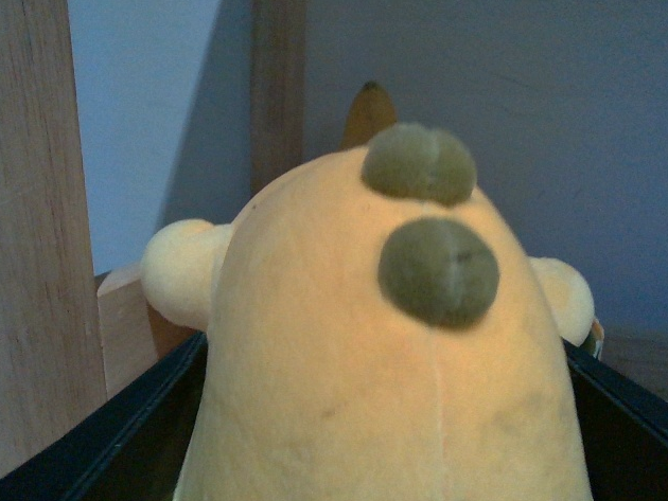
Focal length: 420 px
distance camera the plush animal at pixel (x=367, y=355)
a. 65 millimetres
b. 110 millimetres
a

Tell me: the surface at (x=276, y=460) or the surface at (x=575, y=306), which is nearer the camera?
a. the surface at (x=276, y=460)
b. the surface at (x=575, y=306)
a

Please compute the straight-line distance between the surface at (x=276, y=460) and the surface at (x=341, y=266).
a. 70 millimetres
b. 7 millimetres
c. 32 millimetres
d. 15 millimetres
c

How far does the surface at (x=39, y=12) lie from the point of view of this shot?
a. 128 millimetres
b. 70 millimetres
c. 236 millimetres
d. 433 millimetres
a

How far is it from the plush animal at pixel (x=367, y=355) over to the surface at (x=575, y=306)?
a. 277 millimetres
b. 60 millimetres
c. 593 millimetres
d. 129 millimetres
d

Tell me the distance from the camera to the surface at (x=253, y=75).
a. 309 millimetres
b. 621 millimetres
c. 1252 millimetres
a

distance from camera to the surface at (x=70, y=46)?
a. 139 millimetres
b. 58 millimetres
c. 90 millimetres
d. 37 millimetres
a

